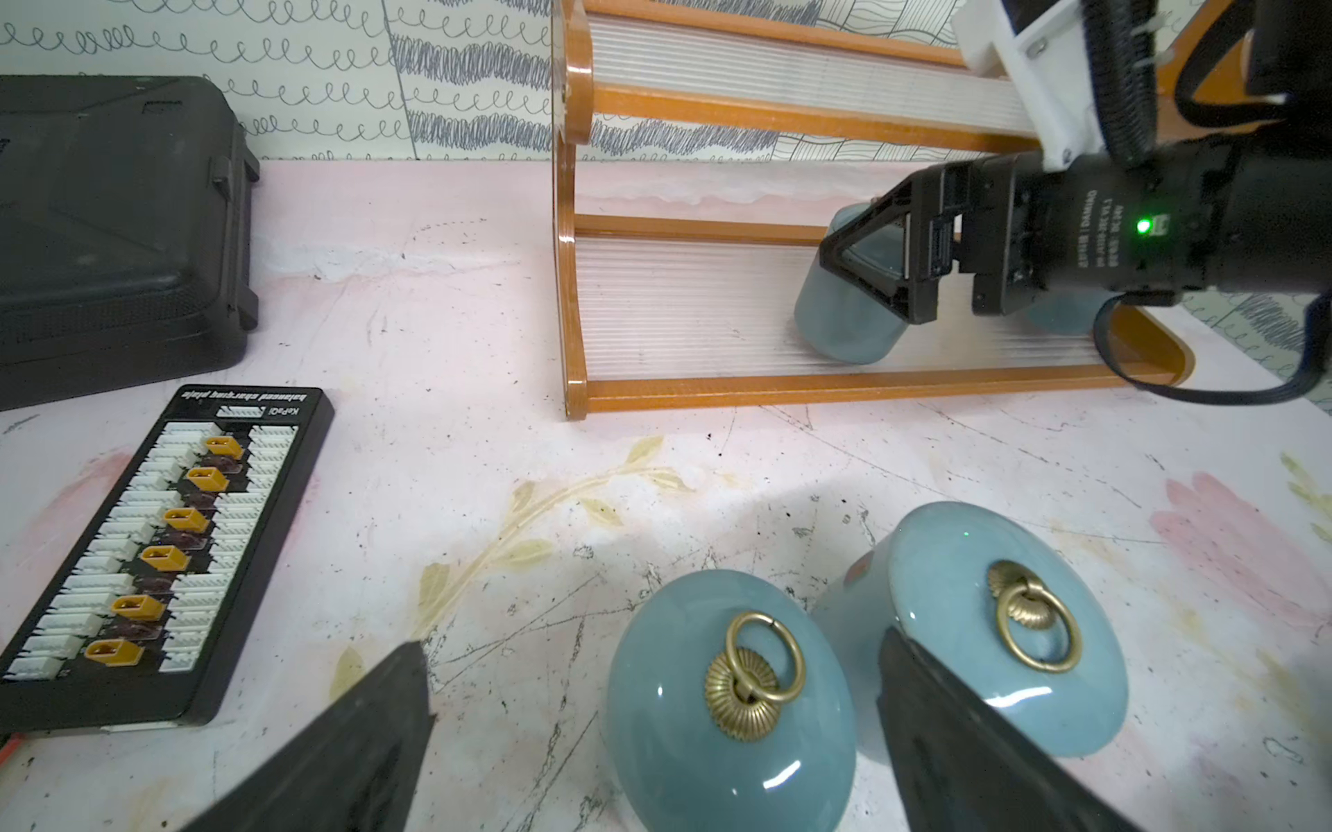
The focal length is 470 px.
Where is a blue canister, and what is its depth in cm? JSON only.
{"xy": [728, 729], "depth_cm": 12.4}
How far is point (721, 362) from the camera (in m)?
0.34
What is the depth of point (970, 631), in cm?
14.9
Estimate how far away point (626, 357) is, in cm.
32.0
